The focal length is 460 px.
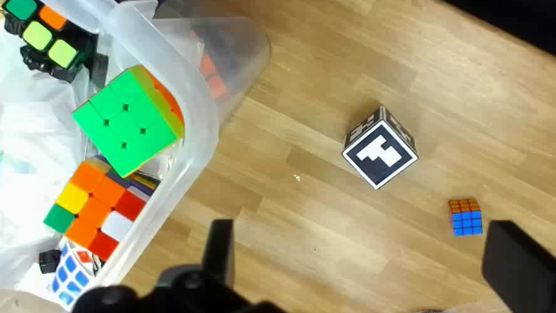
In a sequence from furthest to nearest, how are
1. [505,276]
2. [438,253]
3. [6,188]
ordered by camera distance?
[438,253] > [6,188] > [505,276]

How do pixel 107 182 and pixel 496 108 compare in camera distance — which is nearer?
pixel 107 182

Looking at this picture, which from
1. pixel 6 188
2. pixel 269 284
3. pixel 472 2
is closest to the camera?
pixel 6 188

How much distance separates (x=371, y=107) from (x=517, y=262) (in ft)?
1.275

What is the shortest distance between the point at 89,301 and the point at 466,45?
46.2cm

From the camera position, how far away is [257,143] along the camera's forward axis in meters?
0.558

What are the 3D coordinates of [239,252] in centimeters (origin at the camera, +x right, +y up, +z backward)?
(-5.2, -13.1, -61.8)

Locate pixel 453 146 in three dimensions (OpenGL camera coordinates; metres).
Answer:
(0.194, 0.011, -0.511)

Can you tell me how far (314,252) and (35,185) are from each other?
0.334m

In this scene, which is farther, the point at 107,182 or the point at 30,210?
the point at 30,210

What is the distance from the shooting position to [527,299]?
13.1 centimetres

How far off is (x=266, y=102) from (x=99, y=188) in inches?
9.67

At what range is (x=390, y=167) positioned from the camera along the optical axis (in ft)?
1.544

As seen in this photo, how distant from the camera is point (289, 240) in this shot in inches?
23.46

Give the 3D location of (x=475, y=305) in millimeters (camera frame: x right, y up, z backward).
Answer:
(249, -188, -573)

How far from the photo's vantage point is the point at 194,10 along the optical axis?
1.321ft

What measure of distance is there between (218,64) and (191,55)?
3.7 cm

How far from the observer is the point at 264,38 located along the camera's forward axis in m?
0.501

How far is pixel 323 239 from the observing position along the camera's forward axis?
0.585 metres

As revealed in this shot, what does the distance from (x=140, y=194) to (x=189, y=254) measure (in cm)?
30.7

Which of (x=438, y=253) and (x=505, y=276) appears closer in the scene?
(x=505, y=276)

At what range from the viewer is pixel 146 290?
67.3 centimetres

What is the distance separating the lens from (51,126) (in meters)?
0.400
